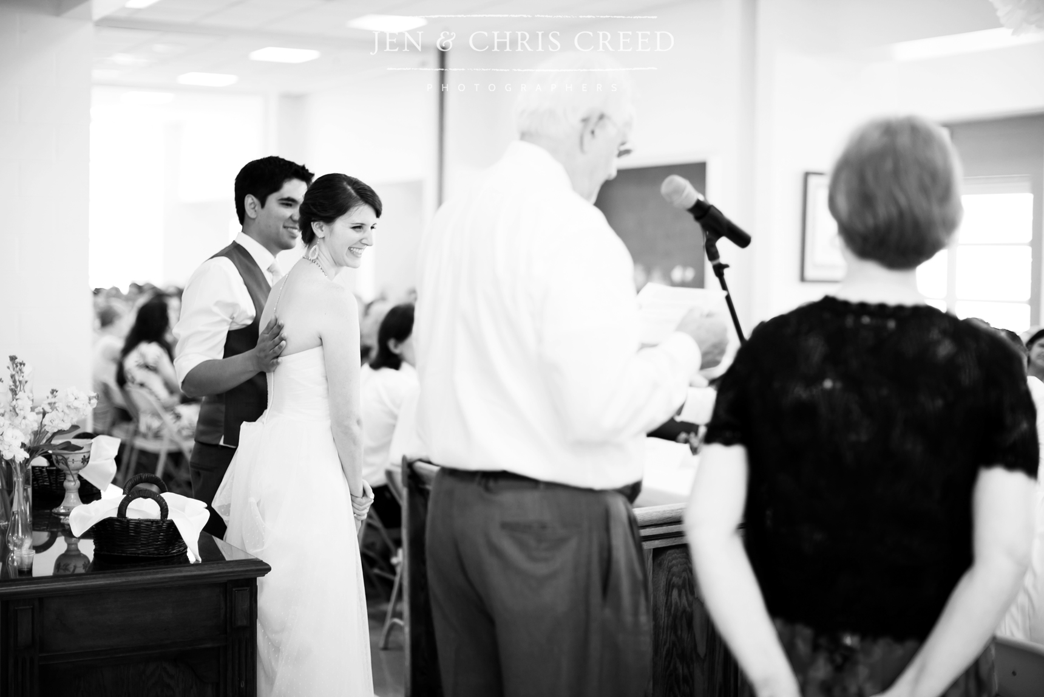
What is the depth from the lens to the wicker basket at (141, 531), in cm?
229.5
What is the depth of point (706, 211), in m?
1.949
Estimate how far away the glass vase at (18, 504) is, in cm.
238.1
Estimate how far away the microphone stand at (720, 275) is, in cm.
198.2
